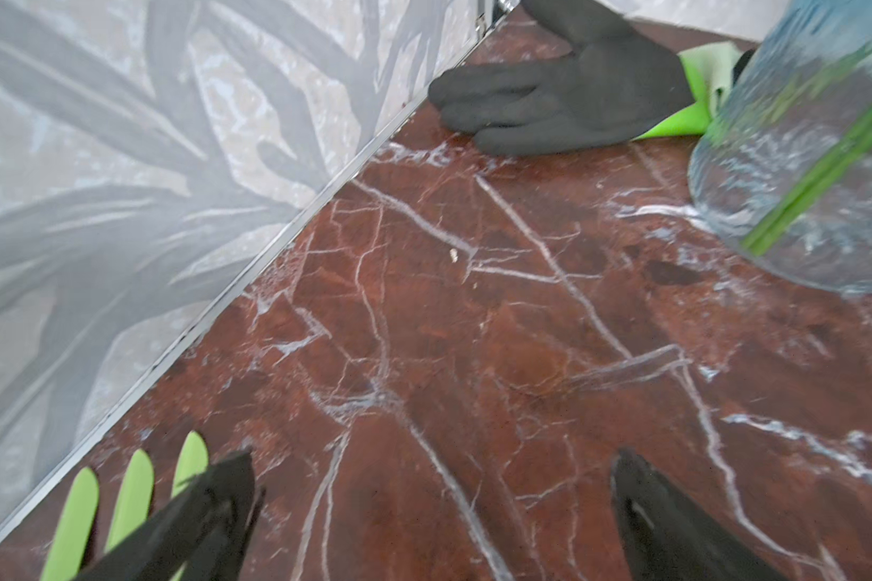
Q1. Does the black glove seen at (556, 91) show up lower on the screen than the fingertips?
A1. No.

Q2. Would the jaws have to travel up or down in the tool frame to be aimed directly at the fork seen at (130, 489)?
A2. Go down.

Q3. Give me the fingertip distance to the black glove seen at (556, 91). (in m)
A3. The gap is 0.248 m.

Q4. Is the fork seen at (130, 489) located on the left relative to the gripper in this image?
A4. yes

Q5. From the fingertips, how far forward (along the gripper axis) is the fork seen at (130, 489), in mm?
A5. Estimated 44 mm.

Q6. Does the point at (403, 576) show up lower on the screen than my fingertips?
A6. Yes.

